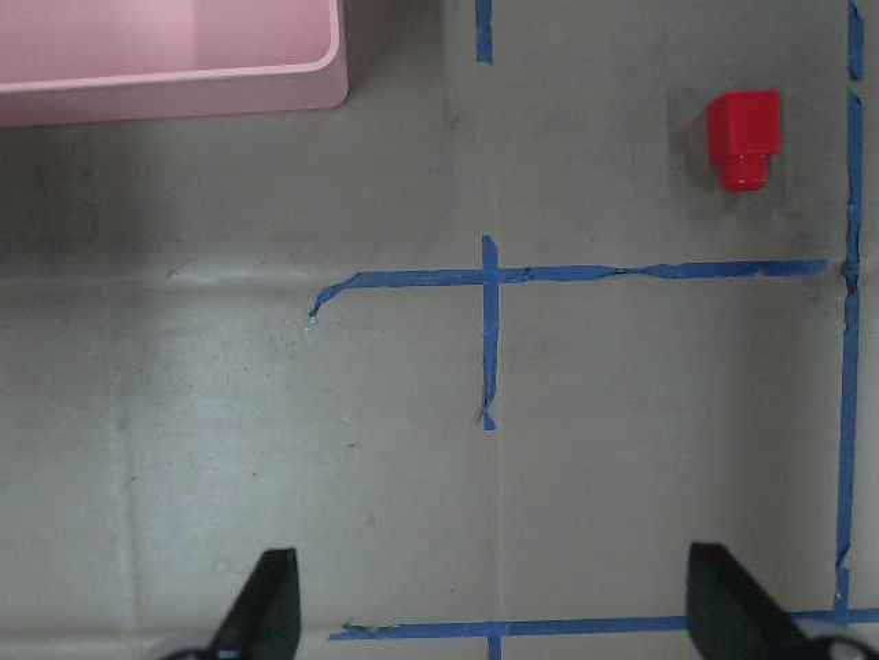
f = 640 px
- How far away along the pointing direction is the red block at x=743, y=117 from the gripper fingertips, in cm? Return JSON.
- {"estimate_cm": 23.6}
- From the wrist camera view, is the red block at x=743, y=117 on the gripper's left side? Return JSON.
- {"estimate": false}
